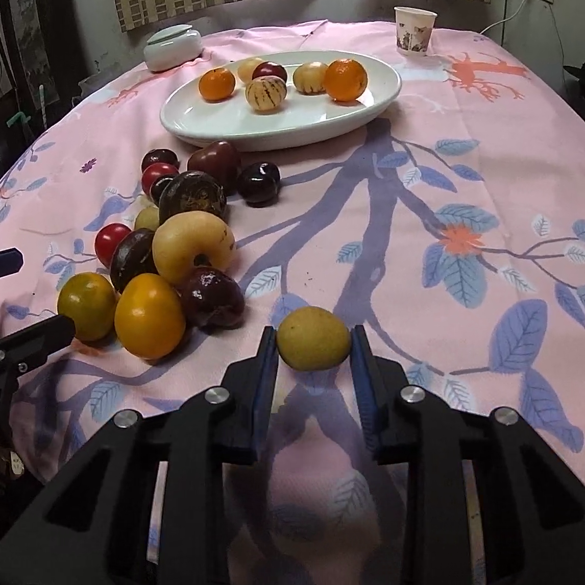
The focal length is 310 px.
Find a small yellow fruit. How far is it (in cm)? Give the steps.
Position in the image: (313, 341)
Endpoints: (276, 338), (350, 338)
Apparent size = 350 - 276 = 74 px
Physical size ≈ 2.7 cm
Distance = focal length * physical size / apparent size = 310 * 2.7 / 74 = 11.3 cm
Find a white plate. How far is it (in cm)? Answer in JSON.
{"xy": [222, 119], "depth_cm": 29.8}
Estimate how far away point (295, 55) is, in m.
0.369
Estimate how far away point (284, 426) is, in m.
0.113
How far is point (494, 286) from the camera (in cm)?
14.8
